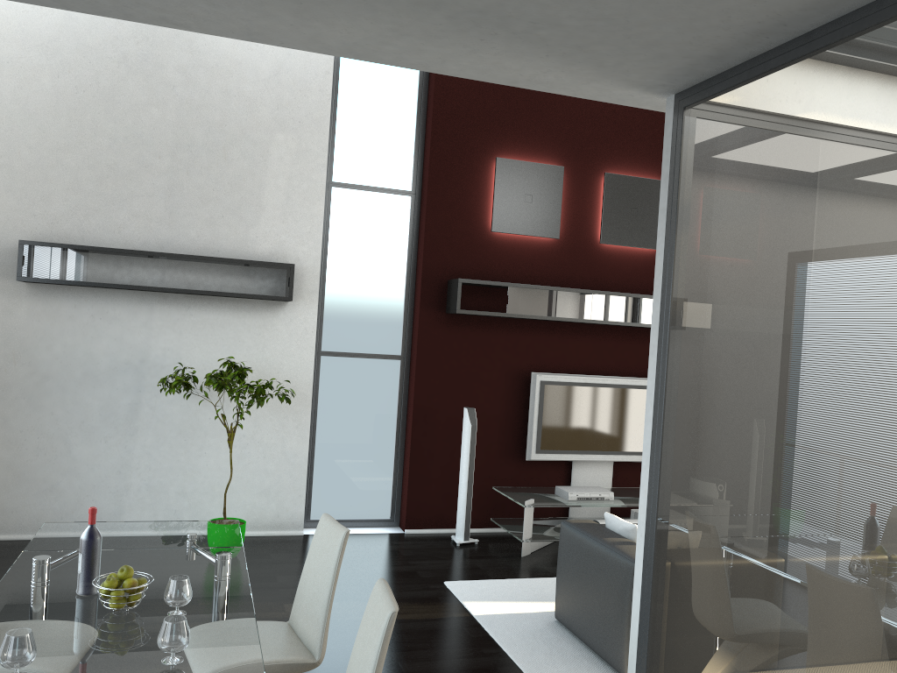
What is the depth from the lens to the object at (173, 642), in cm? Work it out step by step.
Opposite edges: (181, 613), (164, 665)
Real span across the line of sight ~ 16.9 cm
Span in the image = sqrt((181 - 164)**2 + (665 - 613)**2) = 55 px
Focal length ~ 780 px
Distance = focal length * real span / span in the image = 780 * 16.9 / 55 = 239.7 cm
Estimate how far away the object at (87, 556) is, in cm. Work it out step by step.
Opposite edges: (93, 506), (86, 595)
Real span across the line of sight ~ 33.8 cm
Span in the image = sqrt((93 - 86)**2 + (595 - 506)**2) = 89 px
Distance = focal length * real span / span in the image = 780 * 33.8 / 89 = 296.2 cm
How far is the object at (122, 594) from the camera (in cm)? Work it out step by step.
Opposite edges: (92, 585), (152, 581)
Real span across the line of sight ~ 21.8 cm
Span in the image = sqrt((152 - 92)**2 + (585 - 581)**2) = 60 px
Distance = focal length * real span / span in the image = 780 * 21.8 / 60 = 283.4 cm
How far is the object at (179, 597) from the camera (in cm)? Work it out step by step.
Opposite edges: (177, 575), (177, 614)
Real span across the line of sight ~ 14.2 cm
Span in the image = 614 - 575 = 39 px
Distance = focal length * real span / span in the image = 780 * 14.2 / 39 = 284.0 cm
